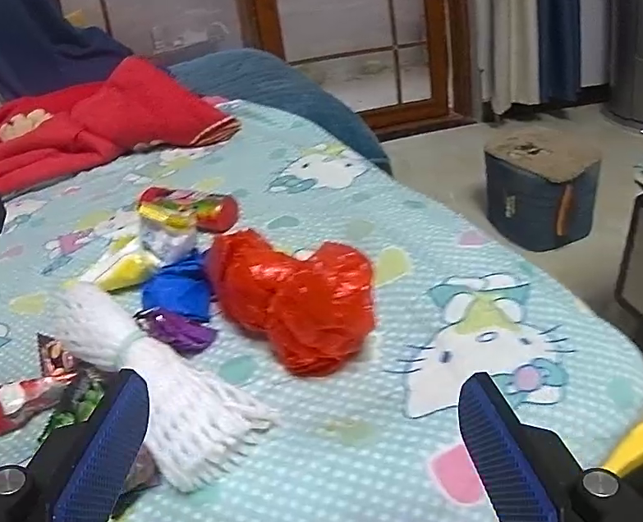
**Question:** How do the surface at (325, 459) and the blue stool compare, which is closer to the camera?
**Answer:** The surface at (325, 459).

**Question:** I'd like to know which is nearer the camera: the blue wrapper or the surface at (564, 125).
**Answer:** The blue wrapper.

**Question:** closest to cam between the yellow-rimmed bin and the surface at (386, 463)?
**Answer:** Not visible.

**Question:** Estimate the camera's range to the crumpled red plastic bag @ (300, 296). (in m)
**Answer:** 0.246 metres.

